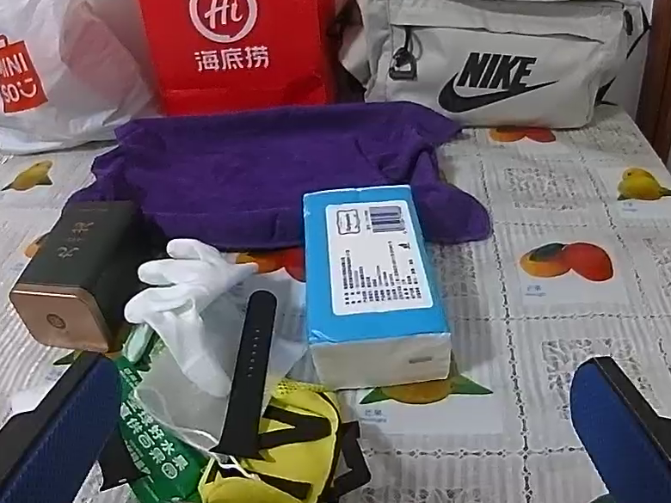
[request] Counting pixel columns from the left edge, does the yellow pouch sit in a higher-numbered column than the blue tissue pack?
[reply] no
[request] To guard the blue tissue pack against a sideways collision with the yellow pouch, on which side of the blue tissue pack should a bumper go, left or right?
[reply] left
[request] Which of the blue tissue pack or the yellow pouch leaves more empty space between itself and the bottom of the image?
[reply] the blue tissue pack
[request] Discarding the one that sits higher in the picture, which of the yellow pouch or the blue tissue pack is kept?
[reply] the yellow pouch
